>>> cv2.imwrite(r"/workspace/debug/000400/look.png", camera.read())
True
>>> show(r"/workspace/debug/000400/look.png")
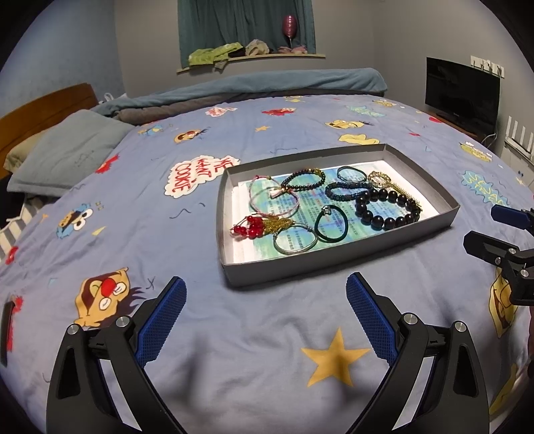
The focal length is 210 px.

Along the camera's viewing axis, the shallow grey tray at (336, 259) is 17.9 centimeters out.
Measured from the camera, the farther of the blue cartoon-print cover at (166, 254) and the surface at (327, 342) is the blue cartoon-print cover at (166, 254).
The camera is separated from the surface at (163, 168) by 42.1 centimeters.
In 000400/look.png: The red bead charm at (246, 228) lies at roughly 23.9 centimeters from the camera.
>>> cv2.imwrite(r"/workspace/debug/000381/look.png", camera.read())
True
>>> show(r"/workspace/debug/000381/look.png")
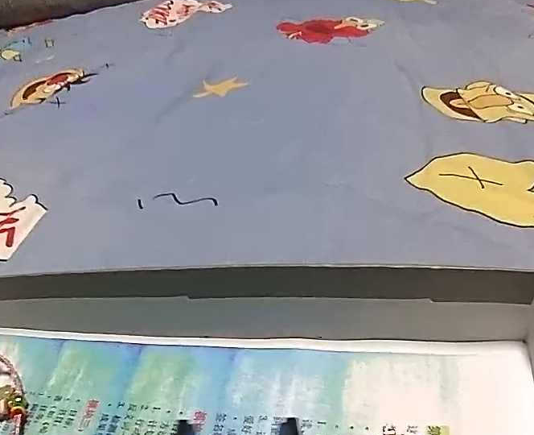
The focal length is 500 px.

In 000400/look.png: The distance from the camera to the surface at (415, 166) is 25.1 centimeters.
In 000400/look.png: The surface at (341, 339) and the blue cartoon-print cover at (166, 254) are 21.1 centimeters apart.
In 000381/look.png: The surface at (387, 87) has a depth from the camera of 39.7 centimeters.
